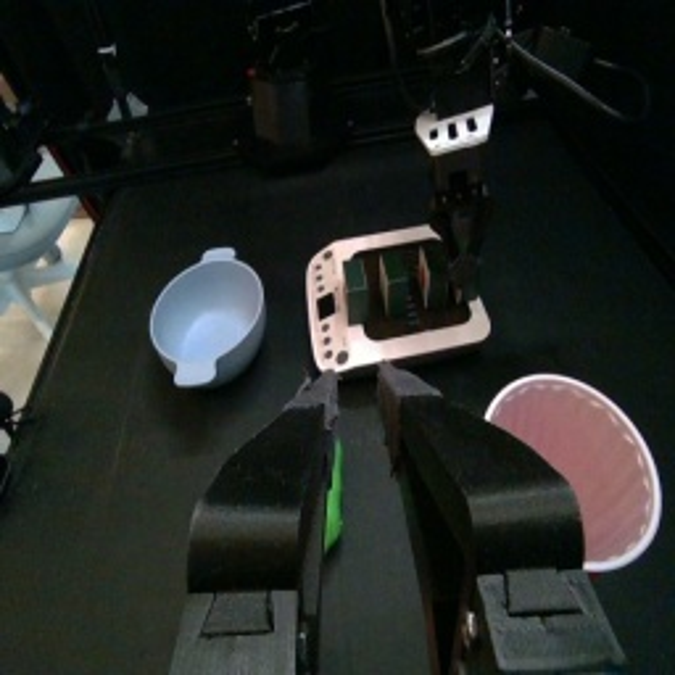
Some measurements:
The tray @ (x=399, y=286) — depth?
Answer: 0.41 m
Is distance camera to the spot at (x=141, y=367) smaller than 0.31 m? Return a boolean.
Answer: False
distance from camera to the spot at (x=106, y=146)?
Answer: 0.71 m
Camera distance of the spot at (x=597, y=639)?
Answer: 0.06 m
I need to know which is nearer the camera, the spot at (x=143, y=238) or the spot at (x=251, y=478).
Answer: The spot at (x=251, y=478)
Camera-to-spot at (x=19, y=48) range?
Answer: 0.64 m
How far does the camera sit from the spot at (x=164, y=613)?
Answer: 0.32 m
